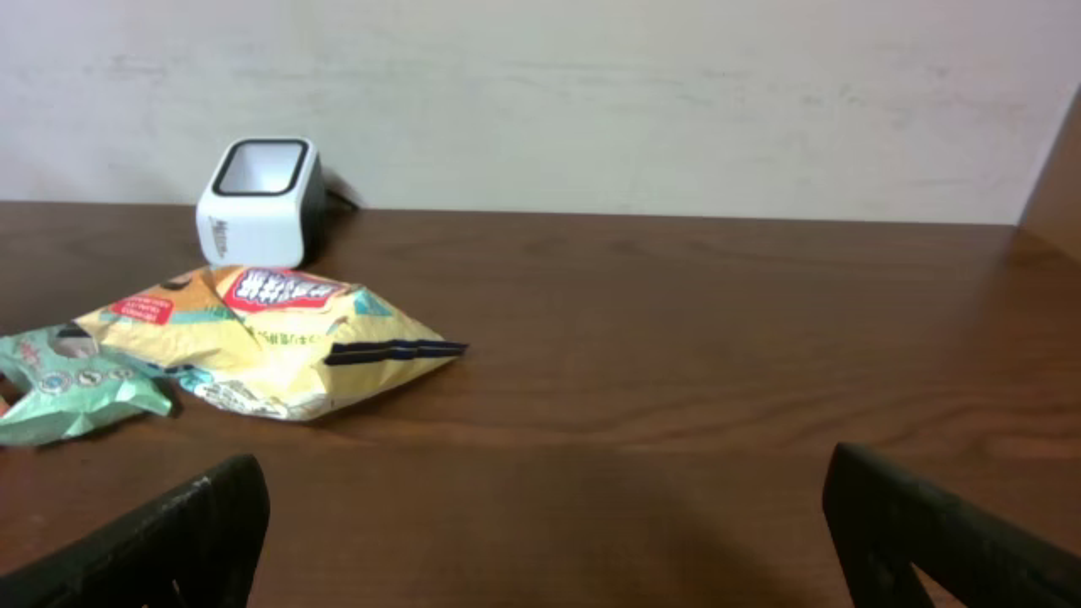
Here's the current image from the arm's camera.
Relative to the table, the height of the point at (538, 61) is 15.9 cm.
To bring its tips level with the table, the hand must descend 16.3 cm.
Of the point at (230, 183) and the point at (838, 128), the point at (838, 128) is higher.
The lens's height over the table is 24.3 cm.
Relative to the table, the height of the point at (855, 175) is 5.3 cm.
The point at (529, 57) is 16.3 cm above the table.
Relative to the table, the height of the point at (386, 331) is 4.8 cm.
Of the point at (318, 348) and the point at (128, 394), the point at (128, 394) is lower.
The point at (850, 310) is 0.0 cm above the table.
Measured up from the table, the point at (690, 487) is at 0.0 cm.
